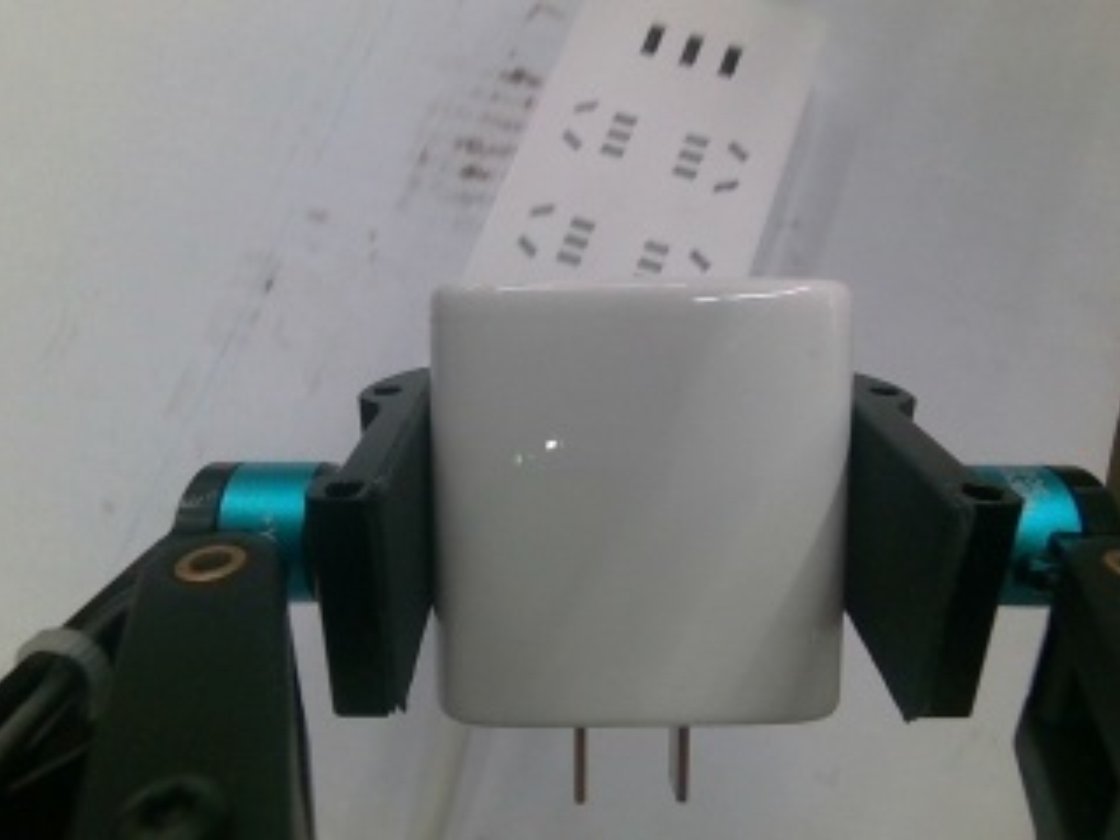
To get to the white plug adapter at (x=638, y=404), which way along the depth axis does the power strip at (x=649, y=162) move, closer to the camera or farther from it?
closer
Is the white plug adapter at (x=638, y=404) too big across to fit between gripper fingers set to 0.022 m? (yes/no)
Yes
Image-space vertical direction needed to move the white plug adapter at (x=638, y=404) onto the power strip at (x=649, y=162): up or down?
up
